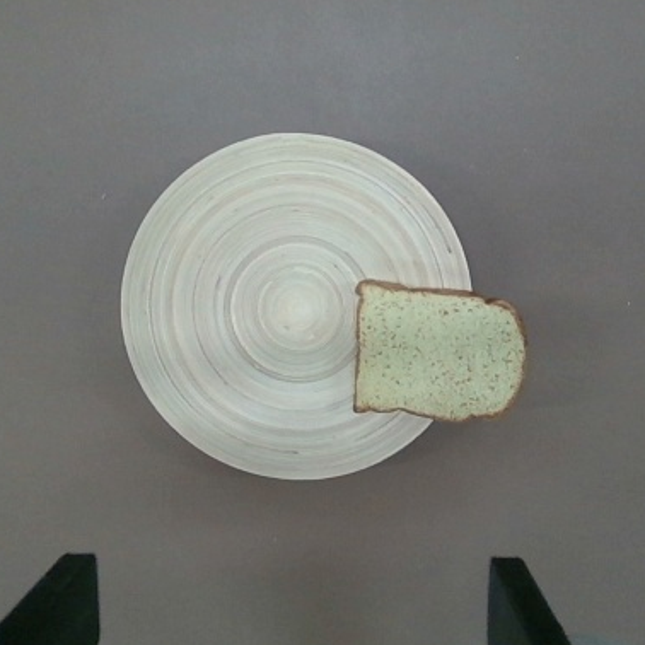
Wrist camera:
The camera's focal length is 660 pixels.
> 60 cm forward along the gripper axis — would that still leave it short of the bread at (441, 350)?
No
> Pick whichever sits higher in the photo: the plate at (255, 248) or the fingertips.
The plate at (255, 248) is higher in the photo.
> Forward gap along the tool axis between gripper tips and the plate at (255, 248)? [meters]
About 0.416 m along the axis.
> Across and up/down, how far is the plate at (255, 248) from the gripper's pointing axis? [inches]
Shift 2.4 in to the left and 3.5 in up.
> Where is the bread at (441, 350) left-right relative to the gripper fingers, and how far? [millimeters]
Looks like 94 mm to the right.
